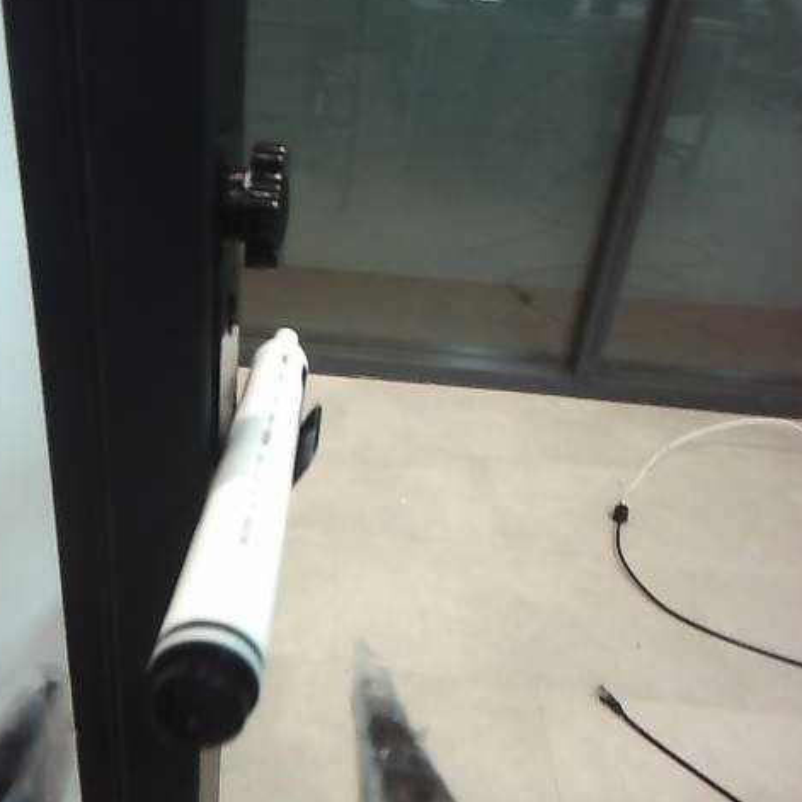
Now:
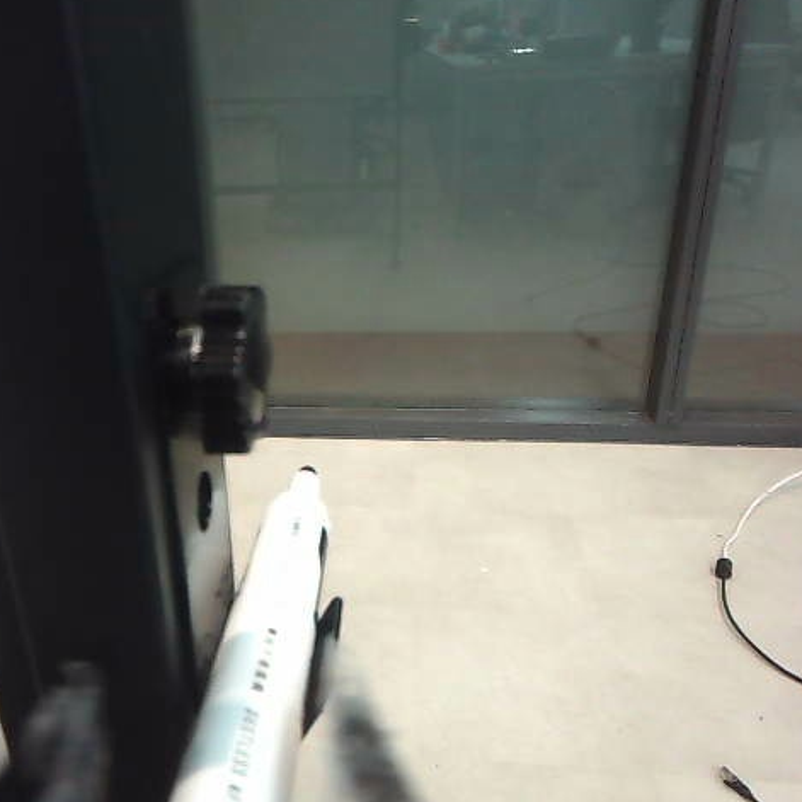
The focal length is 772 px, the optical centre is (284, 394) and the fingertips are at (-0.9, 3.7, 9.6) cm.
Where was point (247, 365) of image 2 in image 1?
[281, 201]
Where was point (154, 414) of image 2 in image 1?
[213, 233]
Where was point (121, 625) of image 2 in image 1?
[174, 389]
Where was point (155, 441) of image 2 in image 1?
[212, 254]
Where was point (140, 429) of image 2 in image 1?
[206, 239]
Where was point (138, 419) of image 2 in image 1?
[206, 231]
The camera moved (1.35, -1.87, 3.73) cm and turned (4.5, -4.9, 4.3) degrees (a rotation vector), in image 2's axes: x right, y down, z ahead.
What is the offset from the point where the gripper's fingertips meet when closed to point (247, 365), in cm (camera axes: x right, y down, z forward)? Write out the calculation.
Match in image 1: (281, 201)
Lens distortion: small
Without the rotation = (281, 201) rotated by (-4.5, 4.9, -4.3) degrees = (335, 262)
Shift in y = 262 - 365 = -103 px
Pixels from centre = 262 - 394 = -132 px
Depth = (focal length × move down - pixels from centre × move ahead) / shift = (772 × (-1.87) - (-132) × 3.73) / (-103) = (-1443.64 - (-492.36)) / (-103) = -951.28 / (-103) = 9.2 cm
Right of the camera = (x - centre x) × depth / focal length = (247 - 284) × 9.2 / 772 = -0.4 cm
Down from the camera = (y - centre y) × depth / focal length = (365 - 394) × 9.2 / 772 = -0.3 cm
Offset = (right, down, depth) - fingertips = (-0.4, -0.3, 9.2) - (-0.9, 3.7, 9.6) = (0.5, -4.0, -0.4) cm
Between the fingers? no
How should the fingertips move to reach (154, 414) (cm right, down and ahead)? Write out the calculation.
Match in image 1: (213, 233)
Lens distortion: small
Without the rotation = (213, 233) rotated by (-4.5, 4.9, -4.3) degrees = (270, 299)
Shift in x = 270 - 154 = 116 px
Pixels from centre = 270 - 284 = -14 px
Depth = (focal length × move right - pixels from centre × move ahead) / shift = (772 × 1.35 - (-14) × 3.73) / 116 = (1042.2 - (-52.22)) / 116 = 1094.42 / 116 = 9.4 cm
Right of the camera = (x - centre x) × depth / focal length = (154 - 284) × 9.4 / 772 = -1.6 cm
Down from the camera = (y - centre y) × depth / focal length = (414 - 394) × 9.4 / 772 = 0.2 cm
Offset = (right, down, depth) - fingertips = (-1.6, 0.2, 9.4) - (-0.9, 3.7, 9.6) = (-0.7, -3.5, -0.2) cm
Between the fingers? no
